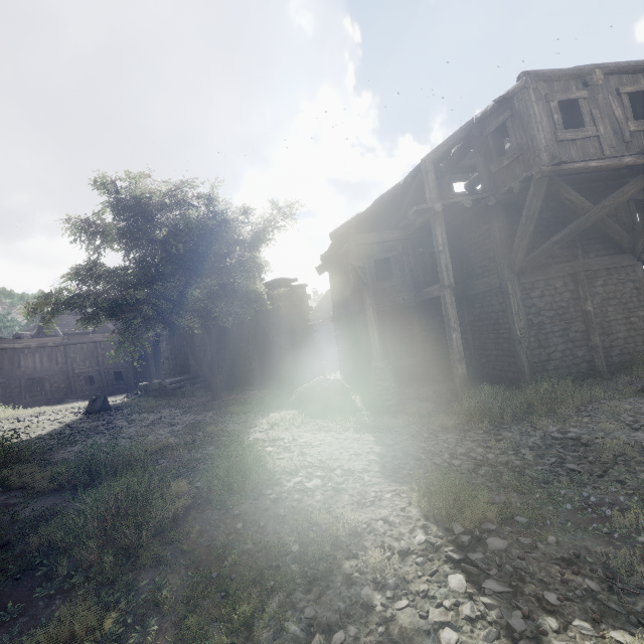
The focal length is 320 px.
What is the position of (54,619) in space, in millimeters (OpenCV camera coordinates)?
(-2855, 3178, 3441)

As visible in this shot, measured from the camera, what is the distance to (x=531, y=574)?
355cm

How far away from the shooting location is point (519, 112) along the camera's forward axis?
972 centimetres

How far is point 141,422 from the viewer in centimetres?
1248

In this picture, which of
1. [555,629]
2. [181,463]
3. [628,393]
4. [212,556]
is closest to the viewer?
[555,629]

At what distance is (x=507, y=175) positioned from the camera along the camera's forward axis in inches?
418

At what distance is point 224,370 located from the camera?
858 inches

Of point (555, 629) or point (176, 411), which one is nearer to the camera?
point (555, 629)

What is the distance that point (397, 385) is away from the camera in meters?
14.2

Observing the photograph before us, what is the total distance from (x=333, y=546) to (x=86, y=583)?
309 centimetres

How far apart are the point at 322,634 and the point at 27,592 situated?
12.4ft

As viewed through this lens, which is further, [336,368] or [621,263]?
[336,368]

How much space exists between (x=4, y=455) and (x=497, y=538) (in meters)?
11.7

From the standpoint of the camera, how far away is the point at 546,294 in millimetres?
11195

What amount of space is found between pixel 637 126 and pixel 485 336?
25.2 ft

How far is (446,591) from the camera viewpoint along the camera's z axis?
3502 mm

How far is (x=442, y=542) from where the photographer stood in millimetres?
4246

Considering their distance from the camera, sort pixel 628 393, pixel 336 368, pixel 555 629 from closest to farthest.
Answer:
pixel 555 629, pixel 628 393, pixel 336 368

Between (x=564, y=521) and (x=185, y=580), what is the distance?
16.4 ft

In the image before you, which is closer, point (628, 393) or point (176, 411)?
point (628, 393)

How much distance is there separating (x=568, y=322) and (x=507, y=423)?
562 cm

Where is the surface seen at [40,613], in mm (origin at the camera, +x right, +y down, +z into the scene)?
(-3258, 3375, 3730)

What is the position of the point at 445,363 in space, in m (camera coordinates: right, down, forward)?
(6.03, 2.04, 15.75)
